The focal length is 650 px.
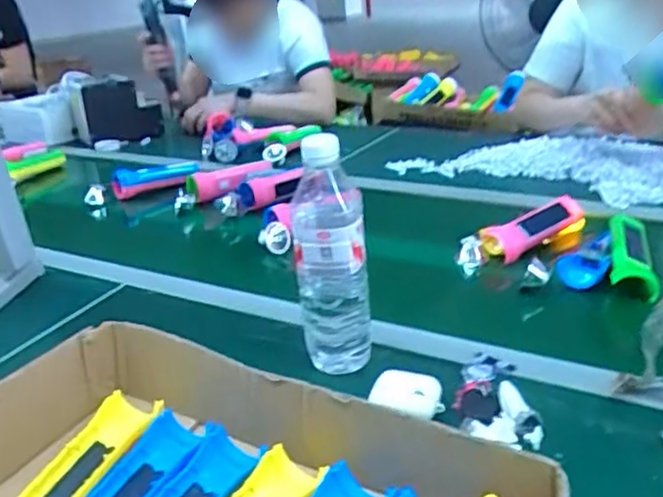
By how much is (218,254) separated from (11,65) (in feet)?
5.958

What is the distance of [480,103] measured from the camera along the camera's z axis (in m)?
2.260

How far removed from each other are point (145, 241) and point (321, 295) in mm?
727

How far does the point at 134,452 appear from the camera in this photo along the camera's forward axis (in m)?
0.525

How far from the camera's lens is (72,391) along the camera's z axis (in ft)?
1.971

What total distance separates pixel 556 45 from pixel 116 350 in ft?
3.951

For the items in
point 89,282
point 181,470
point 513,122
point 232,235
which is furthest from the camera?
point 513,122

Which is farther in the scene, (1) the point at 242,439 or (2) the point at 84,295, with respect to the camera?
(2) the point at 84,295

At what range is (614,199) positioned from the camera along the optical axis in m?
1.044

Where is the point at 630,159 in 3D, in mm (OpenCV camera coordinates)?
(543, -162, 1180)

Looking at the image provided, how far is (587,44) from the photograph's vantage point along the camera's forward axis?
135.5 cm

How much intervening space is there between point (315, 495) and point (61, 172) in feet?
4.032

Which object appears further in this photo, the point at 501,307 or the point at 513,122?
the point at 513,122

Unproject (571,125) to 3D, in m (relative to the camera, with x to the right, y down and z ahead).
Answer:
(0.530, -0.272, 1.435)

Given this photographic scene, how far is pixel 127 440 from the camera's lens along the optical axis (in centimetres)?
53.9

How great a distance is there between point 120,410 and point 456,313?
1.569ft

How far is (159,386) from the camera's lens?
58.4 centimetres

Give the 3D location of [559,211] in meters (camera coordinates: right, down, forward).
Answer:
(0.322, -0.053, 0.918)

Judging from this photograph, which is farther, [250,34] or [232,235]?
[250,34]

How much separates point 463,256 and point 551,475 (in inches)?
19.69

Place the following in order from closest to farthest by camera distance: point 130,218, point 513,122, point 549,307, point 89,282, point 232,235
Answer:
point 549,307
point 89,282
point 232,235
point 130,218
point 513,122

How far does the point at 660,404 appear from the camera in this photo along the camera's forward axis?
56.9cm

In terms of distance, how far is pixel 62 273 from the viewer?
3.043 feet
